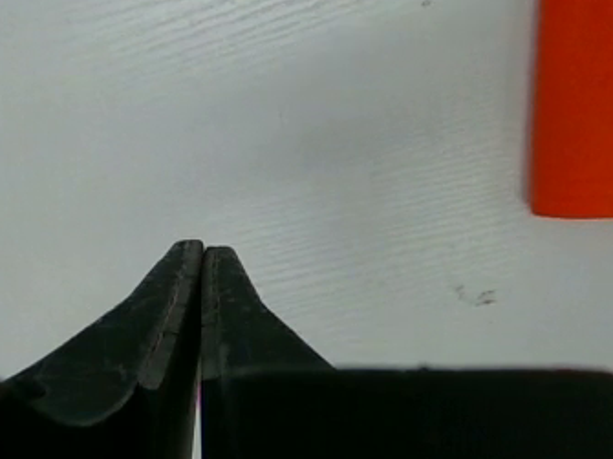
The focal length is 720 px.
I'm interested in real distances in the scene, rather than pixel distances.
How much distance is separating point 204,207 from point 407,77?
105mm

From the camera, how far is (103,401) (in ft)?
0.222

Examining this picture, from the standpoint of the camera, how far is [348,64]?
11.85 inches

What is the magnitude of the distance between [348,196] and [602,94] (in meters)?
0.110

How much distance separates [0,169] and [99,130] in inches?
2.06

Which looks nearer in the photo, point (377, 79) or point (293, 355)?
point (293, 355)

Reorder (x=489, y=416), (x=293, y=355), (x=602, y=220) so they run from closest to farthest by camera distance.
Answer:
1. (x=489, y=416)
2. (x=293, y=355)
3. (x=602, y=220)

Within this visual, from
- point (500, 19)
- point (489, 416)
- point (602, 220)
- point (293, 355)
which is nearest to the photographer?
point (489, 416)

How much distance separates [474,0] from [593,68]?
2.13 inches

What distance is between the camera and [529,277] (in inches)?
12.80

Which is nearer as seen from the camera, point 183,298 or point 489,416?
point 489,416

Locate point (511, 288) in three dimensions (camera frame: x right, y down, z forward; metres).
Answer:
(0.089, 0.025, 0.327)

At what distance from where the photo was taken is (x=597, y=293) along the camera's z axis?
0.326 m

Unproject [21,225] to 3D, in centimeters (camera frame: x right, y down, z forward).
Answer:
(-13.5, -0.1, 32.7)

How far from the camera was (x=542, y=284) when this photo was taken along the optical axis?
32.6 cm

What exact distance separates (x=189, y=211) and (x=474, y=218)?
0.125 metres

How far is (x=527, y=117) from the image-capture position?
30.5cm

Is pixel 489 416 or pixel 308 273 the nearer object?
pixel 489 416

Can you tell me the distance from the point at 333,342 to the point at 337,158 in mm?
87

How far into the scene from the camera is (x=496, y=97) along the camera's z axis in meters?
0.303

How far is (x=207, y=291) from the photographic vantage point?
0.366 feet

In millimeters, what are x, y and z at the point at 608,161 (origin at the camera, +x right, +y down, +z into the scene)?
(119, -27, 294)

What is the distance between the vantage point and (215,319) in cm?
9.9
